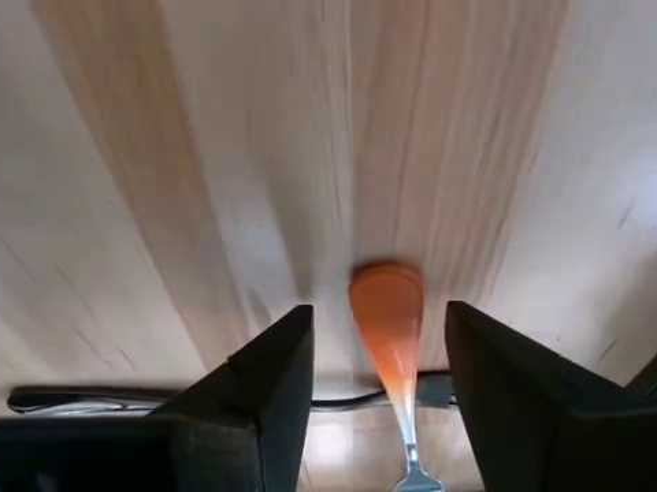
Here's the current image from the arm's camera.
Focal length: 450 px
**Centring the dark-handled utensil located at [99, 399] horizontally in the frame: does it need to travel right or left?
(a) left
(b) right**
(b) right

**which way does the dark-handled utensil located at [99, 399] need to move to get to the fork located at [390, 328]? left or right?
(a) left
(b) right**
(b) right

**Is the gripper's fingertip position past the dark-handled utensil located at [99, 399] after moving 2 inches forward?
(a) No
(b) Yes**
(b) Yes

